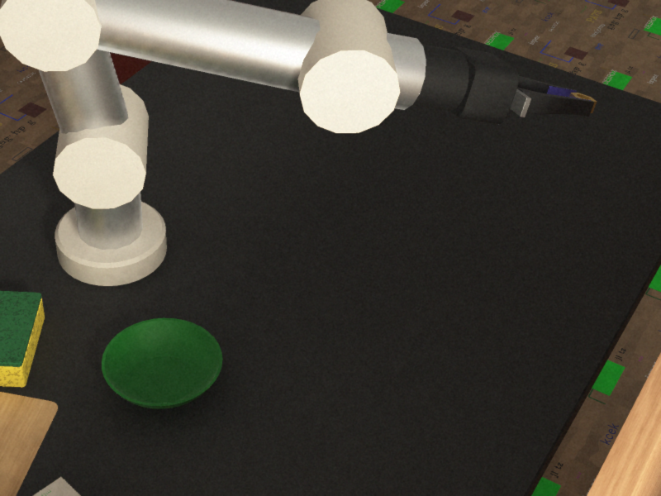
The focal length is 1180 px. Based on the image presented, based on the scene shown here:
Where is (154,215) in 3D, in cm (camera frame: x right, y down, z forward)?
(-20.2, -3.8, 135.7)

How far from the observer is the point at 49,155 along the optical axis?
1.49 meters

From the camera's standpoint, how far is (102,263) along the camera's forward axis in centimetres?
129.2

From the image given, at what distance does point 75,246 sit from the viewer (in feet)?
4.30

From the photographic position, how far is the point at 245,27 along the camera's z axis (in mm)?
1109

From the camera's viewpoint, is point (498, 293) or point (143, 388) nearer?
point (143, 388)

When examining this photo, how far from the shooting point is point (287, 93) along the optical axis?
1.62 meters

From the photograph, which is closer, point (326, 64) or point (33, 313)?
point (326, 64)

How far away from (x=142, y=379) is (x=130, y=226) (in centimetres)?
18.7

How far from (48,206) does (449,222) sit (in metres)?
0.48

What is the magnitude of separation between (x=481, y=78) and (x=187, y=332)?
39.9cm

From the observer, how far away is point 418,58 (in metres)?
1.14

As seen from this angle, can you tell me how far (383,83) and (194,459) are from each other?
0.40 meters

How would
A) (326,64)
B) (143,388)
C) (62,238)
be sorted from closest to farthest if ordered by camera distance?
(326,64) < (143,388) < (62,238)

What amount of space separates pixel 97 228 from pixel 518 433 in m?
0.50

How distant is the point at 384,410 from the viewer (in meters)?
1.20

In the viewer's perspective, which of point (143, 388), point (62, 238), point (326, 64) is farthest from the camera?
point (62, 238)

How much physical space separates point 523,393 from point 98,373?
44.1 cm

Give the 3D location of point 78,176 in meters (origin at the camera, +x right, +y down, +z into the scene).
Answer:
(-0.260, -0.074, 1.220)

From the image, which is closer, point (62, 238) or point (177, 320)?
point (177, 320)

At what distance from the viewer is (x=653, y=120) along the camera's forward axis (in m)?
1.61

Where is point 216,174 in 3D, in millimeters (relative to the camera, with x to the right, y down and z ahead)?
(-143, -92, 1476)

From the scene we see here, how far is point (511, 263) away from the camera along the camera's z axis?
1379 mm
